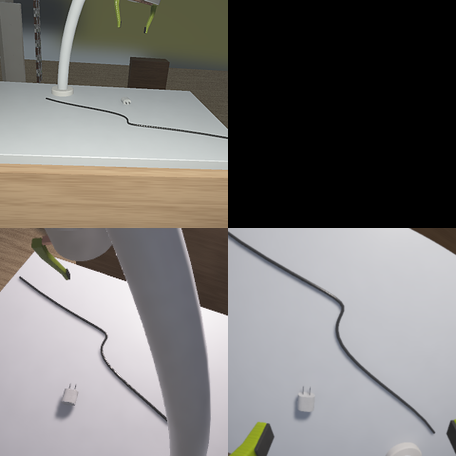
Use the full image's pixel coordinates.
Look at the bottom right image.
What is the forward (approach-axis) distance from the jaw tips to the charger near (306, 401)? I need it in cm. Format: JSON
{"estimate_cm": 22.3}

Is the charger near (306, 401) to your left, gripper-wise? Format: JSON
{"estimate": true}

